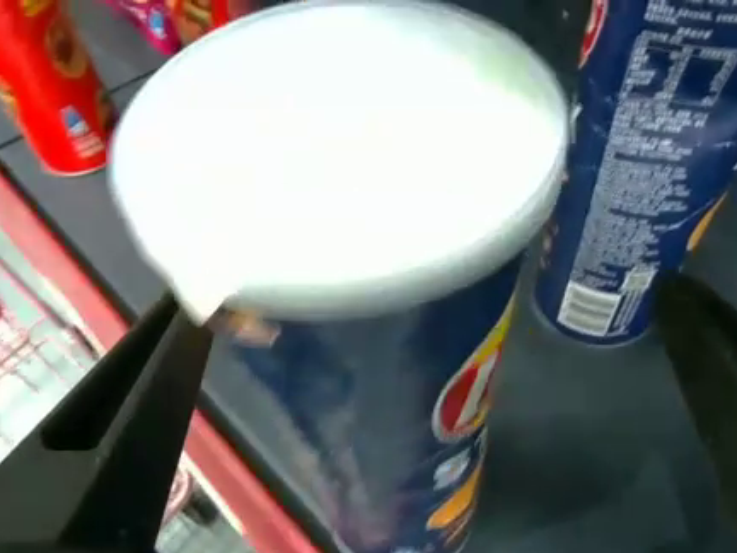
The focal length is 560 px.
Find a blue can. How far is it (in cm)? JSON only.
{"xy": [690, 65], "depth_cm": 17.0}
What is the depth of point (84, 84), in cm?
37.4
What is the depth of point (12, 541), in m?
0.062
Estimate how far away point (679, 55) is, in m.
0.168
